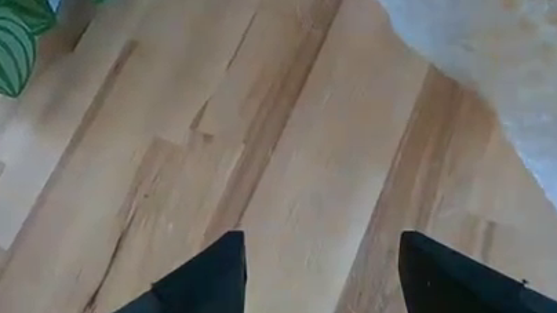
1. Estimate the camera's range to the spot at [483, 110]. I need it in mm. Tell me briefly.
Maybe 245 mm.
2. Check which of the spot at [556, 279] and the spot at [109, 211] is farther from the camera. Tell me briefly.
The spot at [109, 211], it's more distant.
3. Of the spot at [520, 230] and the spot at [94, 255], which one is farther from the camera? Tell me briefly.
It's the spot at [94, 255].
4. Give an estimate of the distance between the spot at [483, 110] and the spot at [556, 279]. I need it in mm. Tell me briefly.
Around 94 mm.
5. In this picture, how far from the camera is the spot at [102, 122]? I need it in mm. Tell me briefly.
Roughly 322 mm from the viewpoint.
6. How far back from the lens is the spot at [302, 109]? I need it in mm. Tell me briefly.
Roughly 278 mm from the viewpoint.
